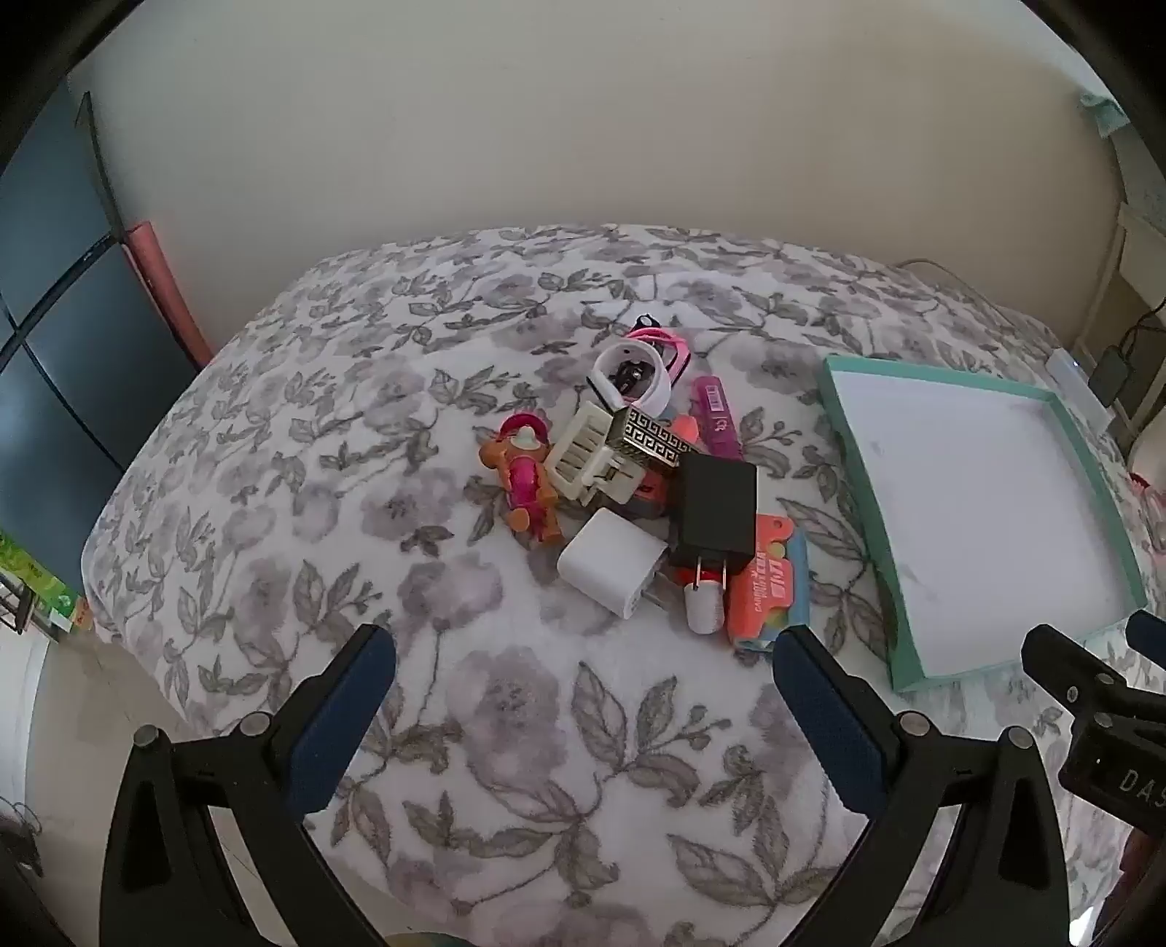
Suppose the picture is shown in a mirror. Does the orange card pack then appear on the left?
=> yes
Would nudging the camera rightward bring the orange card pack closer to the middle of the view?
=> yes
